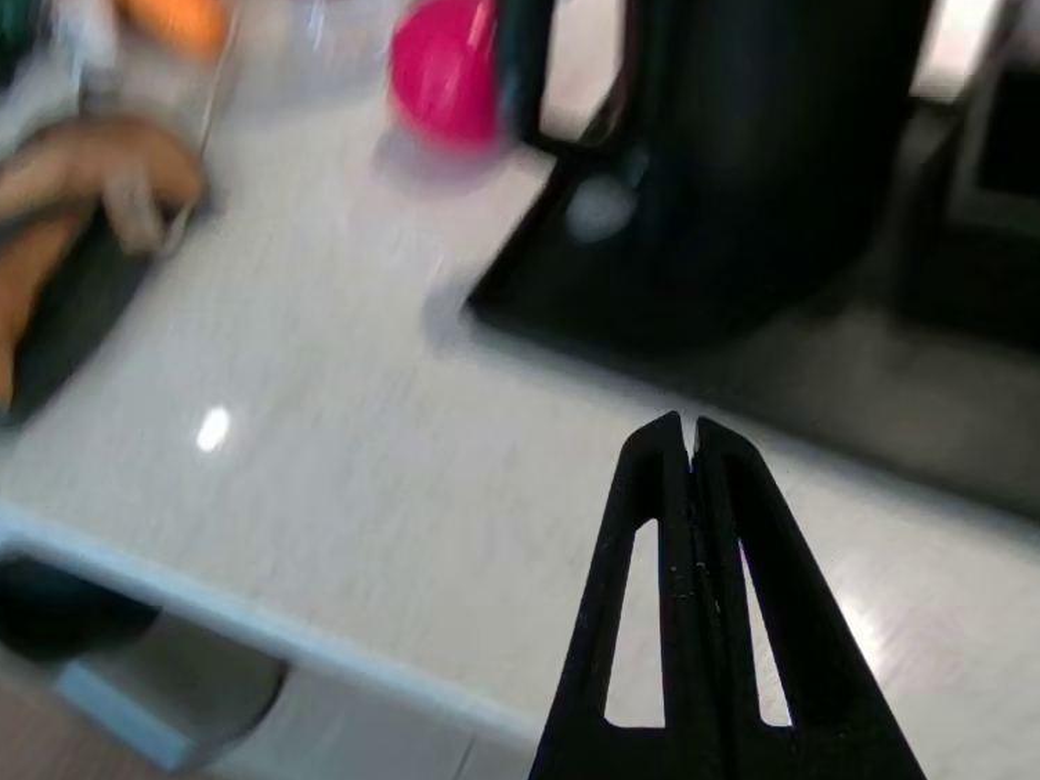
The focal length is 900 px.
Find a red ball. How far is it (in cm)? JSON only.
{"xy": [440, 53], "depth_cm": 42.8}
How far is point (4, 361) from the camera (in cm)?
37.6
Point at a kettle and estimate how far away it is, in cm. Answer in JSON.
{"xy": [741, 136], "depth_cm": 36.6}
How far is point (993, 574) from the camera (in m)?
0.360
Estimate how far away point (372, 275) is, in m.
0.441
